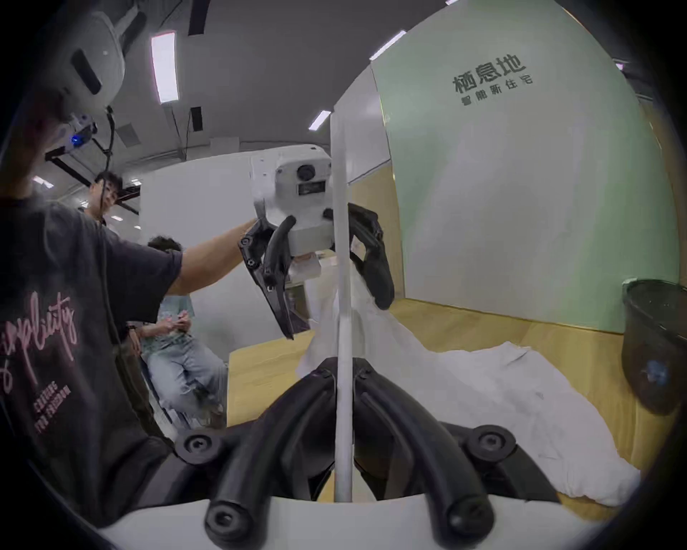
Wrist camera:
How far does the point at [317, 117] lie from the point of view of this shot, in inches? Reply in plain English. In camera coordinates, the point at [317, 117] has a depth of 201.2 inches.
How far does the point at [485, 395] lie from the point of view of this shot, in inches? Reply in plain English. In camera coordinates, the point at [485, 395] has a depth of 9.9 inches.
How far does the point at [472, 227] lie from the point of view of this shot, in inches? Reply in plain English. In camera coordinates, the point at [472, 227] has a depth of 23.2 inches.
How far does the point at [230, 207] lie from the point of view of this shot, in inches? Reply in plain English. In camera coordinates, the point at [230, 207] has a depth of 57.2 inches.
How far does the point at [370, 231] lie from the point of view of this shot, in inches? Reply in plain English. In camera coordinates, the point at [370, 231] has a depth of 7.5 inches.
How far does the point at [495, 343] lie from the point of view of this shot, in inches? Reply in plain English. In camera coordinates, the point at [495, 343] has a depth of 15.9 inches.
